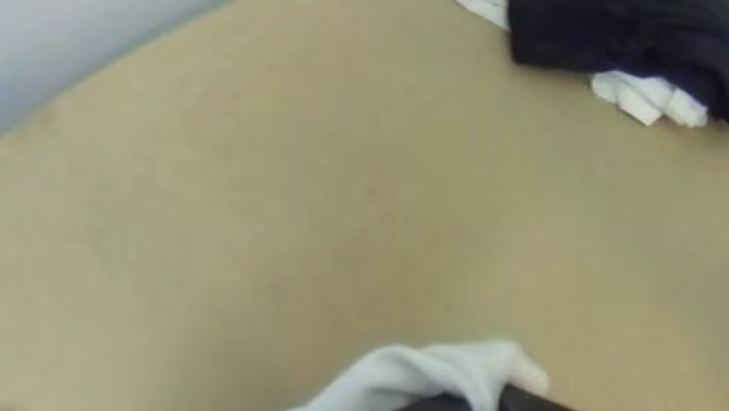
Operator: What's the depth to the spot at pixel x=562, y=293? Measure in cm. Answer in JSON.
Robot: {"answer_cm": 37.4}
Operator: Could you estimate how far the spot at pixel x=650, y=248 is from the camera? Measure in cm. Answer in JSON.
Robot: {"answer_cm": 40.5}
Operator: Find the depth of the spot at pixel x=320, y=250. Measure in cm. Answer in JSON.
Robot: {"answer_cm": 37.0}
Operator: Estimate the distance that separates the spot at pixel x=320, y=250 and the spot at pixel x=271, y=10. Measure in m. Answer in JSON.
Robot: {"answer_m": 0.248}
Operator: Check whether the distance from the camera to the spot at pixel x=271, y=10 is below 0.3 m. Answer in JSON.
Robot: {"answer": false}
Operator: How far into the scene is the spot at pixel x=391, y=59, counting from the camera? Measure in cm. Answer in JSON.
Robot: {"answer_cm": 46.9}
